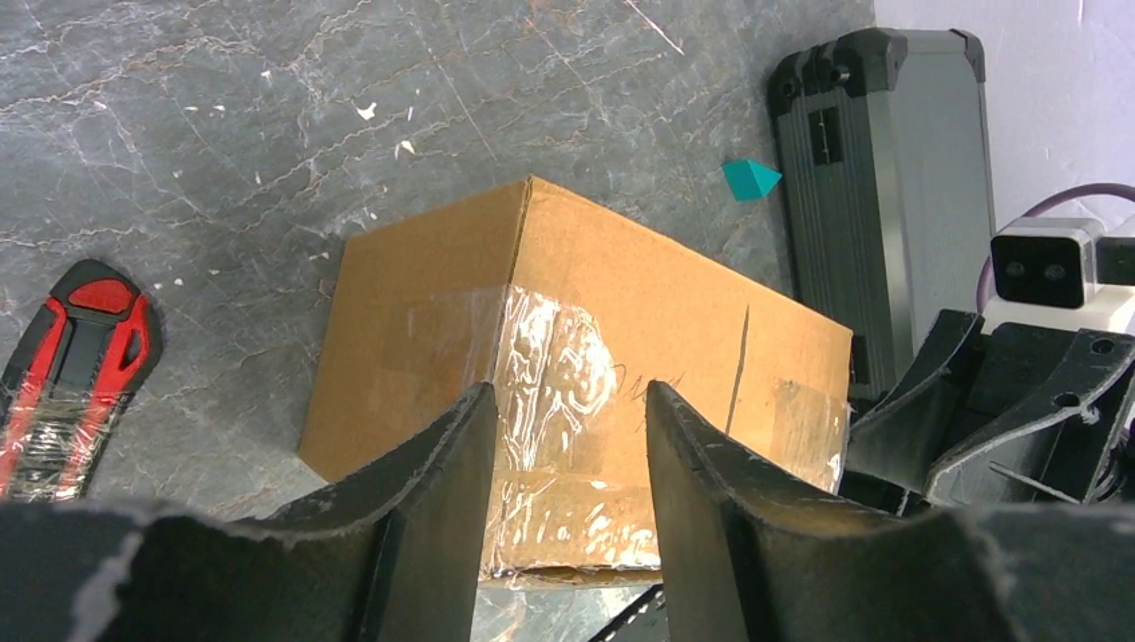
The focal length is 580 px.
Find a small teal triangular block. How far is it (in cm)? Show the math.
Pixel: (750, 179)
Opposite edges: (728, 183), (779, 173)
Apparent size = sqrt((779 - 728)^2 + (183 - 173)^2) = 52 px
Actual size: about 4.1 cm
Depth = focal length * actual size / apparent size = 580 * 4.1 / 52 = 45.7 cm
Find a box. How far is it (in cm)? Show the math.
Pixel: (518, 290)
Opposite edges: (487, 576), (655, 232)
Apparent size = sqrt((655 - 487)^2 + (576 - 232)^2) = 383 px
Actual size: about 12.0 cm
Depth = focal length * actual size / apparent size = 580 * 12.0 / 383 = 18.2 cm
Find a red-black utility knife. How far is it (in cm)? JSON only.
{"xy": [89, 348], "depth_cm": 21.1}
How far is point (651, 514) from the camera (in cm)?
20.4
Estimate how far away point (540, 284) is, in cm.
17.3
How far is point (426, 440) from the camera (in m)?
0.10
